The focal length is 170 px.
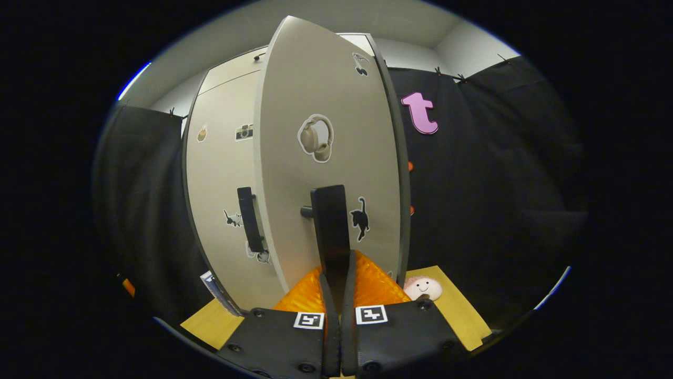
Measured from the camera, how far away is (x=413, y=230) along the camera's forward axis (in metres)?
0.51

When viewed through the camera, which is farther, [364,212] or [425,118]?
[425,118]

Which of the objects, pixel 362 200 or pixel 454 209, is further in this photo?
pixel 454 209

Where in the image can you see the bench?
[462,320]

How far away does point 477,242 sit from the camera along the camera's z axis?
497mm

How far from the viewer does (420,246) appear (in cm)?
51.1

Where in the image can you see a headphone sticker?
(315, 137)

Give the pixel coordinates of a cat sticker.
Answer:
(360, 218)

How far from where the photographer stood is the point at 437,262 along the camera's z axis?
0.51m

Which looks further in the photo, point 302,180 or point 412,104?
point 412,104

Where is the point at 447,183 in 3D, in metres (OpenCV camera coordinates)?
(0.374, -0.039, 0.484)

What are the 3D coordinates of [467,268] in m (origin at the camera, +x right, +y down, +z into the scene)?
(0.568, 0.373, 0.503)

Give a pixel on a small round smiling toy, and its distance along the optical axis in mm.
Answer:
[422,287], 308 mm

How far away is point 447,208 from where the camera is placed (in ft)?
1.62

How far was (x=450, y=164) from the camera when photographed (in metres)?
0.48

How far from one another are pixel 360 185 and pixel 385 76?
19.0 centimetres

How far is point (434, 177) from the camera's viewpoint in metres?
0.48

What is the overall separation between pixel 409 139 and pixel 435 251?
0.45 metres

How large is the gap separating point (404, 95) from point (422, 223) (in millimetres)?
507

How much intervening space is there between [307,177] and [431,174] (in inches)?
19.60

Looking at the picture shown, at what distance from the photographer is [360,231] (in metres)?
0.15
